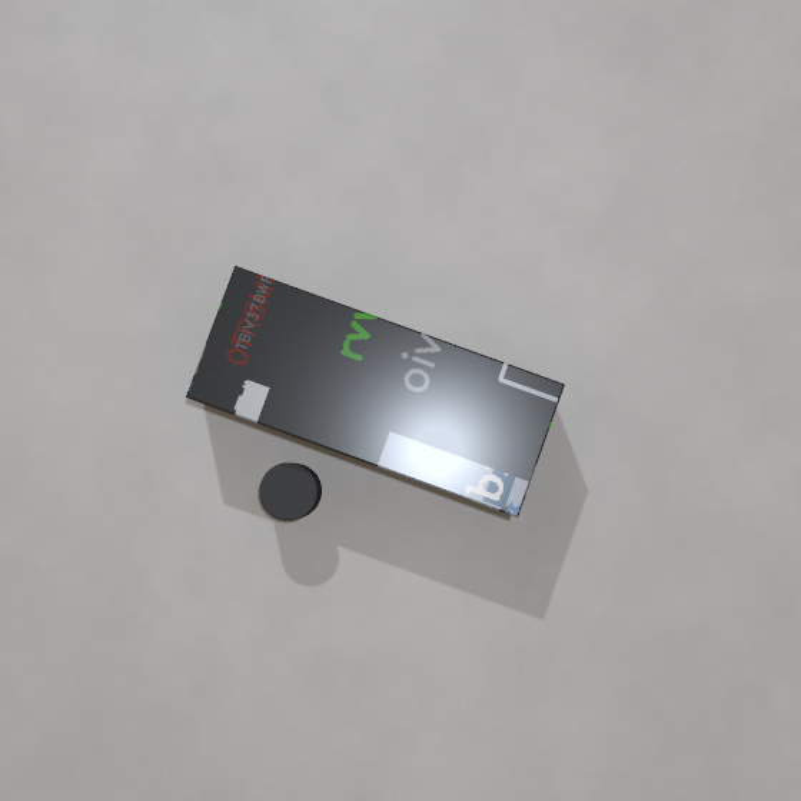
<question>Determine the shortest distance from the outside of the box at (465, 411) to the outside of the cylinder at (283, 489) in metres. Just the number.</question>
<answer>0.010</answer>
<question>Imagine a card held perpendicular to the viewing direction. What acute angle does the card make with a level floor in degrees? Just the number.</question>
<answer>4</answer>
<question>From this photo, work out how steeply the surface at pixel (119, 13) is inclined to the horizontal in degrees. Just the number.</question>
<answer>0</answer>
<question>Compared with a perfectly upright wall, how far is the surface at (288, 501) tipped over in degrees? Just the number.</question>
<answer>90</answer>
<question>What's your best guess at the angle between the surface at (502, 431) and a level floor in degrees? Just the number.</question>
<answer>0</answer>
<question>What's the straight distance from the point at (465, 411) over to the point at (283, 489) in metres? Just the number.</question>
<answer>0.081</answer>
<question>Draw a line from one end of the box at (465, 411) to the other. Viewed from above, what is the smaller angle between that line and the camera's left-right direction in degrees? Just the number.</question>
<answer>20</answer>
